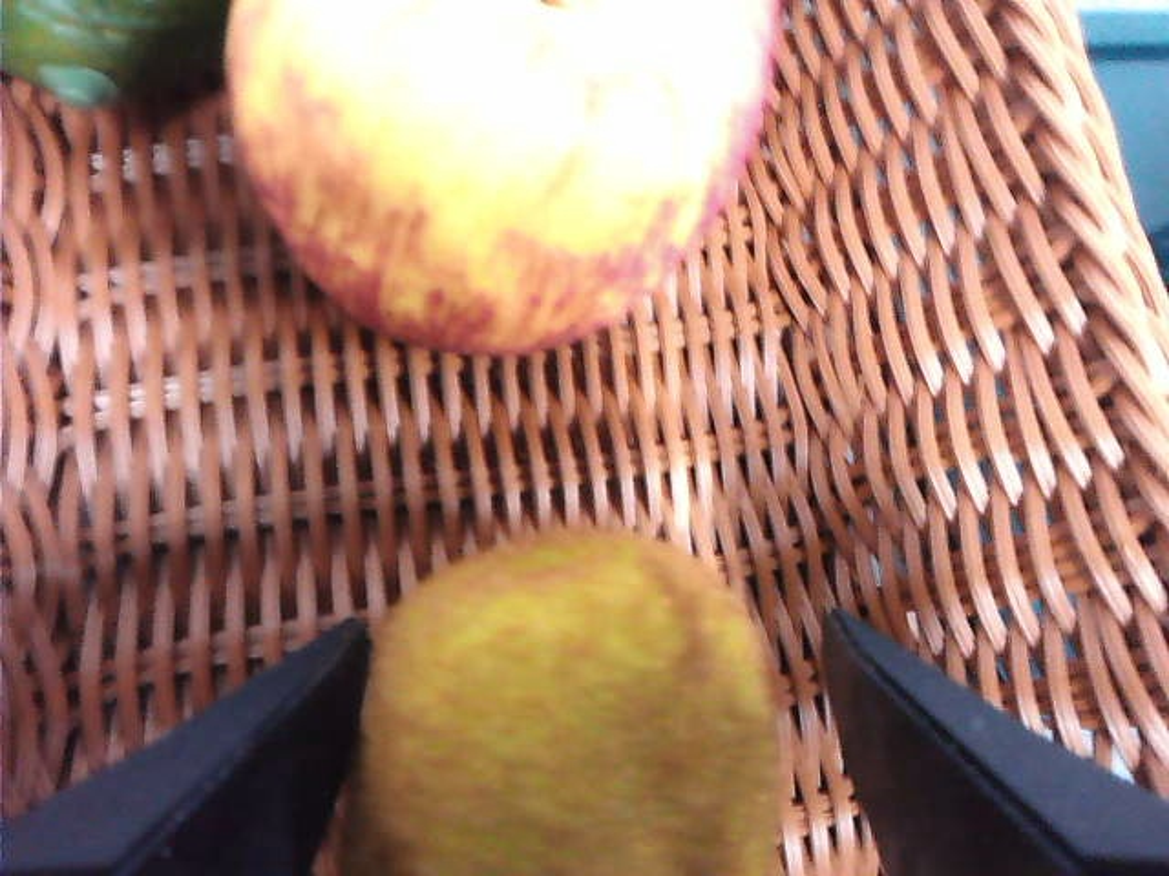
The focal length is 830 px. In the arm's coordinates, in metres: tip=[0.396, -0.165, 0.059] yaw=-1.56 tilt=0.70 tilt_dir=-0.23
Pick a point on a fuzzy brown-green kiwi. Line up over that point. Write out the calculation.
Fuzzy brown-green kiwi: at (568, 714)
Spot straight below the gripper: (605, 638)
Error right in the picture ≈ -0.010 m
Error up in the picture ≈ -0.011 m
Picture right, in the arm's axes = (cos(yaw), sin(yaw)) = (cos(-1.56), sin(-1.56)) = (0.011, -1.000)
Picture up, in the arm's axes = (-sin(yaw), cos(yaw)) = (1.000, 0.011)
Move = error right · picture right + error up · picture up = -0.010 · (0.011, -1.000) + (-0.011) · (1.000, 0.011) = (-0.011, 0.010) m
Goal = tip + move = (0.396, -0.165) + (-0.011, 0.010) = (0.385, -0.155) m
Length of the move = √((-0.011)² + 0.010²) = 0.015 m
Already lined up (within 0.02 m)? 0.015 < 0.02, so yes
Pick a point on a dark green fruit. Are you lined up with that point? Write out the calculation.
Dark green fruit: at (92, 37)
Spot straight below the gripper: (605, 638)
Error right in the picture ≈ -0.076 m
Error up in the picture ≈ 0.080 m
Picture right, in the arm's axes = (cos(yaw), sin(yaw)) = (cos(-1.56), sin(-1.56)) = (0.011, -1.000)
Picture up, in the arm's axes = (-sin(yaw), cos(yaw)) = (1.000, 0.011)
Move = error right · picture right + error up · picture up = -0.076 · (0.011, -1.000) + 0.080 · (1.000, 0.011) = (0.079, 0.077) m
Goal = tip + move = (0.396, -0.165) + (0.079, 0.077) = (0.475, -0.088) m
Length of the move = √(0.079² + 0.077²) = 0.110 m
Lined up (within 0.02 m)? 0.110 ≥ 0.02, so no
